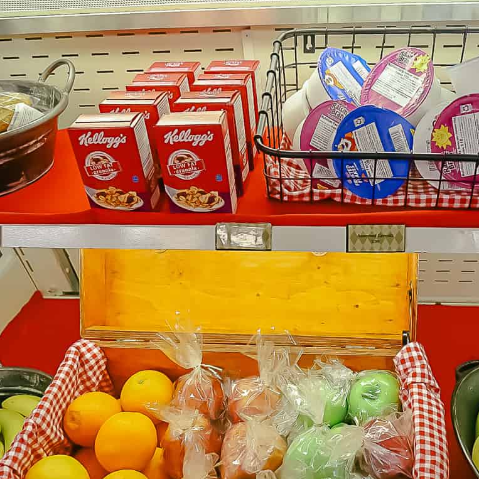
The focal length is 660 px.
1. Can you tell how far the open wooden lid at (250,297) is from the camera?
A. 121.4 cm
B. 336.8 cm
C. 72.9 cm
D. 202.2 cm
C
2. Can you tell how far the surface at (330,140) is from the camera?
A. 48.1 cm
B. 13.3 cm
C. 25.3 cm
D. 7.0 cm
A
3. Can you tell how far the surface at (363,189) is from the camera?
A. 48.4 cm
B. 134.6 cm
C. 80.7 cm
A
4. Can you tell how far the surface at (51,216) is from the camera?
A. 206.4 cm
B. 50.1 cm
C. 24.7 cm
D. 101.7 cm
B
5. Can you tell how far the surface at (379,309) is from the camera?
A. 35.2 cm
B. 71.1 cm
B
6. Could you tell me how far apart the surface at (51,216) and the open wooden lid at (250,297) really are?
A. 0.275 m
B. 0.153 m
A
